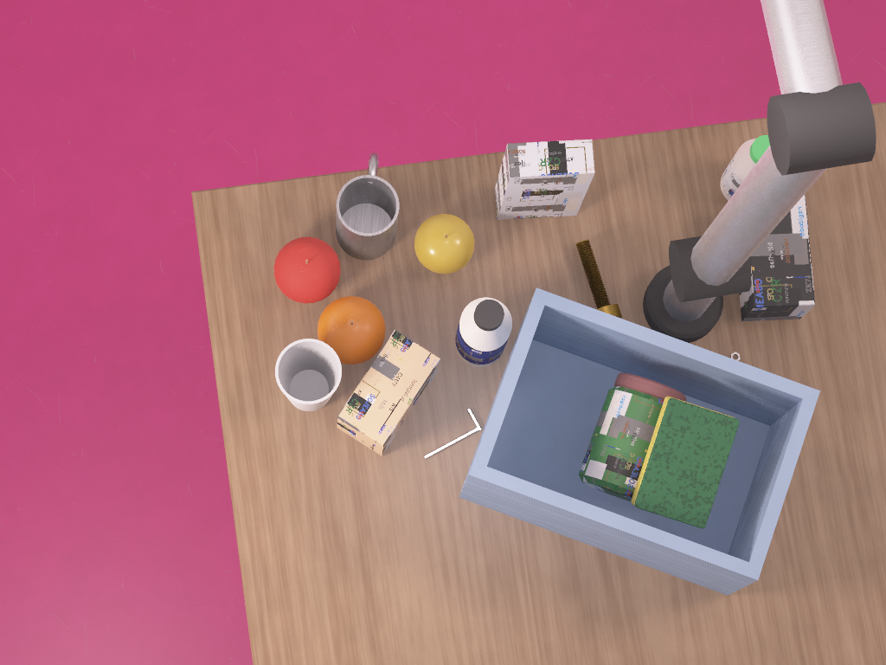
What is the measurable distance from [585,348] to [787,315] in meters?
0.227

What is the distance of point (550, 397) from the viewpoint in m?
2.379

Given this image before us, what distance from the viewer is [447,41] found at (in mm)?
3388

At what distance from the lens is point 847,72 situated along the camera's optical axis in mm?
3410

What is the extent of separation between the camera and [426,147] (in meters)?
3.352

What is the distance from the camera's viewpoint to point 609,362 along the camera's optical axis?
7.763ft

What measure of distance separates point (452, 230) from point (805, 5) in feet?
2.233

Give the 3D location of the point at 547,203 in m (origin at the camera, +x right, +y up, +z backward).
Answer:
(0.110, 0.136, -2.366)

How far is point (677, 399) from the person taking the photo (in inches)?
87.26

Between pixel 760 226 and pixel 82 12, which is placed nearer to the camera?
pixel 760 226

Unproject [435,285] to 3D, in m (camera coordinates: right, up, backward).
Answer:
(-0.008, 0.051, -2.401)

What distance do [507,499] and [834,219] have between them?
0.500m

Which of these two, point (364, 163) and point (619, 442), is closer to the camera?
point (619, 442)

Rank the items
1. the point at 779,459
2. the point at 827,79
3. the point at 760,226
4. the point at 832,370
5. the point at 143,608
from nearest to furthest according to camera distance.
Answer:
1. the point at 827,79
2. the point at 760,226
3. the point at 779,459
4. the point at 832,370
5. the point at 143,608

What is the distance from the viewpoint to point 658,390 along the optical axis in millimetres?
2248

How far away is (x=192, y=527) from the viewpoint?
3219 millimetres

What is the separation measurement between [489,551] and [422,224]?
1.152 feet
